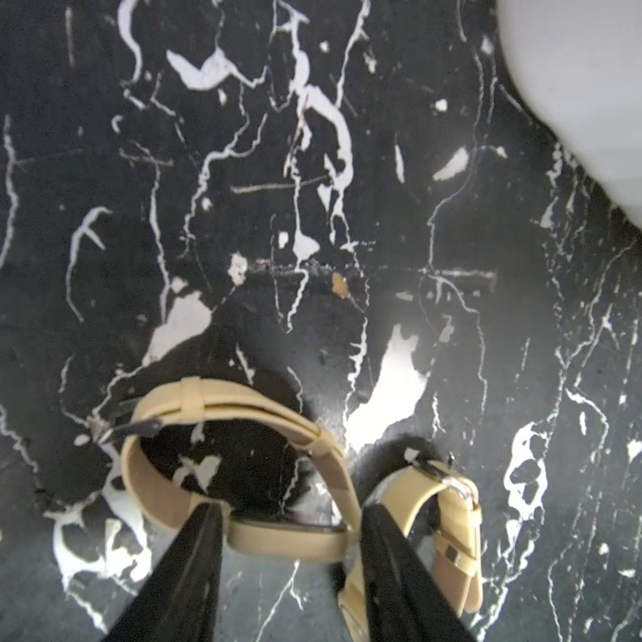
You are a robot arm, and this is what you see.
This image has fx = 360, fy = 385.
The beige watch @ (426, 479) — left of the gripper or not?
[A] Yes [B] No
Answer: B
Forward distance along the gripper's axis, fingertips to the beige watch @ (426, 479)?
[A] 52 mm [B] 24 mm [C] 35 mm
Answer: B
